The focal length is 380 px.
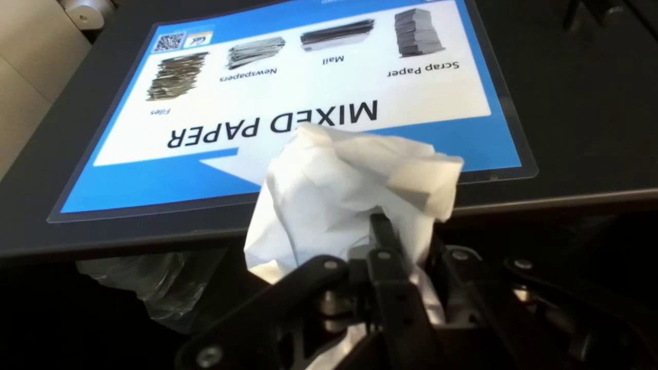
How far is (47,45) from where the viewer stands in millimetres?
745

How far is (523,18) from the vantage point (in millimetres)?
262

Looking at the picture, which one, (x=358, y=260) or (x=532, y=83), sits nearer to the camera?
(x=358, y=260)

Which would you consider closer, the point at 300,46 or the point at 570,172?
the point at 570,172

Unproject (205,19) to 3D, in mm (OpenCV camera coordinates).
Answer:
(-119, -161, 362)

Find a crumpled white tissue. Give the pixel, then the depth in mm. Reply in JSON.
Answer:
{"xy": [329, 195], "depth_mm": 168}

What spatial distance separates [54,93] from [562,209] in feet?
2.94

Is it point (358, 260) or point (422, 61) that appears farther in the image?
point (422, 61)

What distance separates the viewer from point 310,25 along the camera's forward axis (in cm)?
31.5

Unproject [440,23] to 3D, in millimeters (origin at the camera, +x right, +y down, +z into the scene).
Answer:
(81, -120, 278)

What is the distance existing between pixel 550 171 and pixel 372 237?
0.349ft

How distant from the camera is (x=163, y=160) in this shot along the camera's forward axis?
0.25 meters

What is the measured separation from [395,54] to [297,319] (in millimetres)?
210

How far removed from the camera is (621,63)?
21.9cm

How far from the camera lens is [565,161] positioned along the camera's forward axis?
19.1 cm

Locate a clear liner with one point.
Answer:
(153, 279)

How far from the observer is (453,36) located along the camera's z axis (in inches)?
10.45

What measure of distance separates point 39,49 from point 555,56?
878mm

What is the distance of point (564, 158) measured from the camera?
19.2cm
